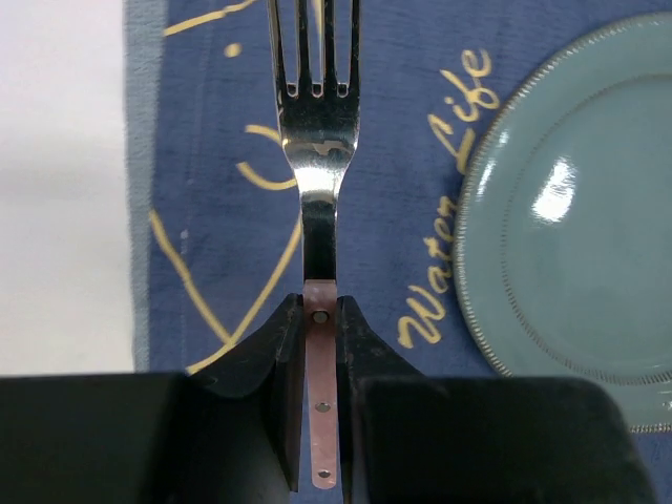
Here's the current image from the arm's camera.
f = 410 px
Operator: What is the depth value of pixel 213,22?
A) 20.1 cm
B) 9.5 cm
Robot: A)
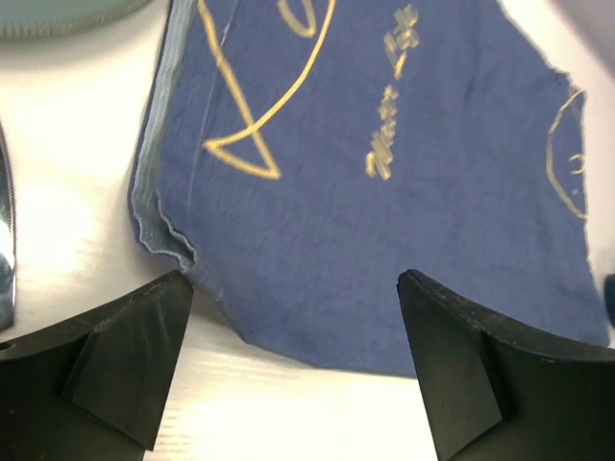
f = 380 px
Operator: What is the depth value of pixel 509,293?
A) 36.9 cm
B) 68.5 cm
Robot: A)
